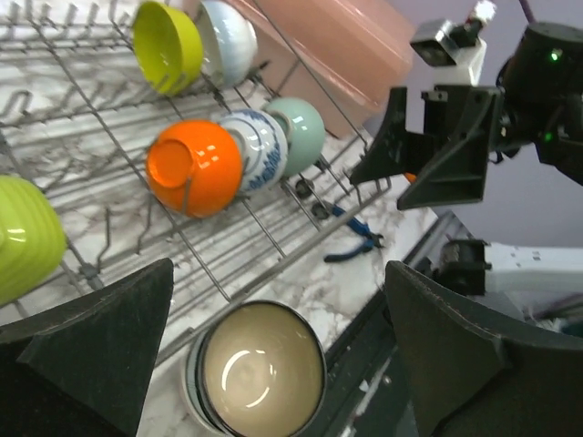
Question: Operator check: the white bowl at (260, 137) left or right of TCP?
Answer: left

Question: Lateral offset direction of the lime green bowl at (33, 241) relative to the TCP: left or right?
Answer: left

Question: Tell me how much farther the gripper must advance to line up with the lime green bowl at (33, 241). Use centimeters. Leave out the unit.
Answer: 8.5

